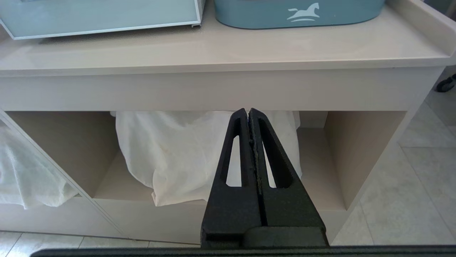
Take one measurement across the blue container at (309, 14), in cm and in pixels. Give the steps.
Real size ~ 30.3 cm
Endpoints: (216, 14), (378, 14)
Size in pixels = 378 - 216 = 162 px
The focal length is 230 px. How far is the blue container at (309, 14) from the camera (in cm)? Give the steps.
Depth = focal length * real size / size in pixels = 230 * 30.3 / 162 = 43.0 cm
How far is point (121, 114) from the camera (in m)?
0.616
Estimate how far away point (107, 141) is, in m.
0.855
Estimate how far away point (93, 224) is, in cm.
95.2
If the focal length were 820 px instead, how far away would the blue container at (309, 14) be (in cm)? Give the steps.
Depth = focal length * real size / size in pixels = 820 * 30.3 / 162 = 153.4 cm
